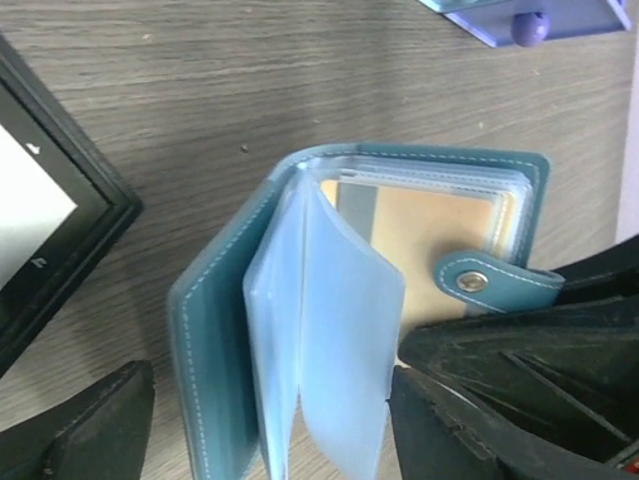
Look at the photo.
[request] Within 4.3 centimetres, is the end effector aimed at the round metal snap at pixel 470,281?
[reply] No
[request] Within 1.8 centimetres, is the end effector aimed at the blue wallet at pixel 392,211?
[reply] No
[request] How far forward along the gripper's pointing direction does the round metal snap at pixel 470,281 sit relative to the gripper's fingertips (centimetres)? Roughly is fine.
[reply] Approx. 4 centimetres
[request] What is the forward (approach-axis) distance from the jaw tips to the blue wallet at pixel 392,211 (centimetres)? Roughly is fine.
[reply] Approx. 5 centimetres
